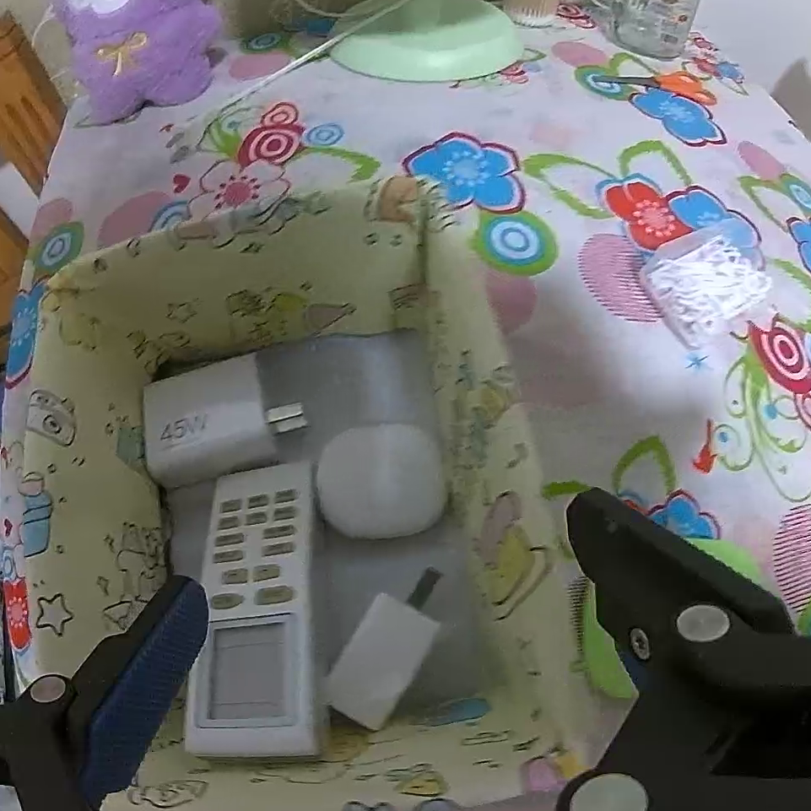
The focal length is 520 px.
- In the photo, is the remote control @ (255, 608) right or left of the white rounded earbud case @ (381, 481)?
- Left.
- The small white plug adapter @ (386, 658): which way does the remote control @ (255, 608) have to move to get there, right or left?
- Right.
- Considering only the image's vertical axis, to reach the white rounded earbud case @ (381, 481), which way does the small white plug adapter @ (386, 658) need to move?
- Up.
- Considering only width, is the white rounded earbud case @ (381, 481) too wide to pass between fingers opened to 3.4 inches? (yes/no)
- No.
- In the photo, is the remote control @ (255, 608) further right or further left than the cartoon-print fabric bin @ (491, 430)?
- Left.
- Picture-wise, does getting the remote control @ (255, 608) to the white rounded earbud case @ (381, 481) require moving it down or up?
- Up.
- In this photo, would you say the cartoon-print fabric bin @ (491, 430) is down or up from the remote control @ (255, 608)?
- Up.
